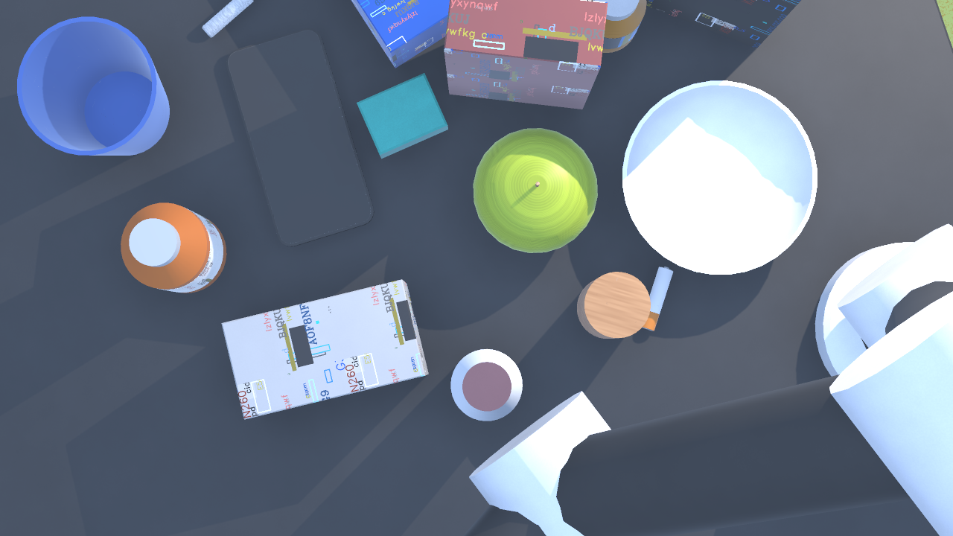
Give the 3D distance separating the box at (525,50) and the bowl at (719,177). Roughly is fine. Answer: Roughly 0.23 meters in a straight line.
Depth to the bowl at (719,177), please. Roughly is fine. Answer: Somewhere near 1.15 meters.
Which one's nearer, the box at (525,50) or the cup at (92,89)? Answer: The box, it seems.
